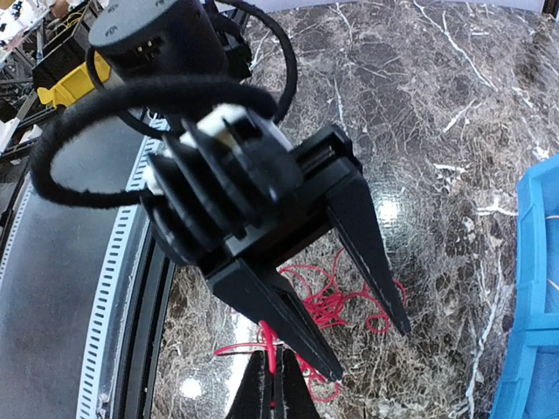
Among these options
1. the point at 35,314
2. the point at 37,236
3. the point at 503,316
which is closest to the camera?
the point at 503,316

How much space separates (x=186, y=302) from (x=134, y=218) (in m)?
0.150

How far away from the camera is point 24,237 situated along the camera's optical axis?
18.26 inches

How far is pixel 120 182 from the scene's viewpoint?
1.418 feet

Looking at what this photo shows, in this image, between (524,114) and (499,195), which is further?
(524,114)

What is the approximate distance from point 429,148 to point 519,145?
13.0cm

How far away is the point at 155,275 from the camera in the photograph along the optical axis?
1.131 ft

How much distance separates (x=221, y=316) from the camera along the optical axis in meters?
0.301

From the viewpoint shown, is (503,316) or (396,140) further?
(396,140)

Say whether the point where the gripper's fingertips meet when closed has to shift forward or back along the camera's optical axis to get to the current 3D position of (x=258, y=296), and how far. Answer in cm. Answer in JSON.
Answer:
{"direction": "forward", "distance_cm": 3.3}

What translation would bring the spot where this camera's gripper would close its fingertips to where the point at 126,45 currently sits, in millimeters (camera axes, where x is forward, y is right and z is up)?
(13, -64, 124)

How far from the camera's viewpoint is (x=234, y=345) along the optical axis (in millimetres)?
284

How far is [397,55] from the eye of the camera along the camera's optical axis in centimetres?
39.5

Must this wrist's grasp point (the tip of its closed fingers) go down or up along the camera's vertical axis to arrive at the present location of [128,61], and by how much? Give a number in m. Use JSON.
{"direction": "up", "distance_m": 0.120}

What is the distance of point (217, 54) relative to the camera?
0.462 ft

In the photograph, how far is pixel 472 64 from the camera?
13.87 inches

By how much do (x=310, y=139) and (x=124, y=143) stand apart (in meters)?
0.444

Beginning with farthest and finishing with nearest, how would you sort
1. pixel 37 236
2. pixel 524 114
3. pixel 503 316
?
pixel 37 236 → pixel 524 114 → pixel 503 316

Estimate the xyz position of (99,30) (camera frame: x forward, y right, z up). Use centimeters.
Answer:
(11.5, -8.7, 9.1)

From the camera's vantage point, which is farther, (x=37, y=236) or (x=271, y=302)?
(x=37, y=236)

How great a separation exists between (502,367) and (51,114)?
99.8 cm

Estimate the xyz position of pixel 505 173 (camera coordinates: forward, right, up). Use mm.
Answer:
(275, 273, 43)

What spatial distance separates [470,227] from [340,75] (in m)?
0.279

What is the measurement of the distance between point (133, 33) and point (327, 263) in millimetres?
259

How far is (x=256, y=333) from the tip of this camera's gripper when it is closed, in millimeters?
204

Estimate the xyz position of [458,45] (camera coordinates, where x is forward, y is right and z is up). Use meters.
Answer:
(0.375, 0.307, 0.271)

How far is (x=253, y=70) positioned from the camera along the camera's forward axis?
0.463m
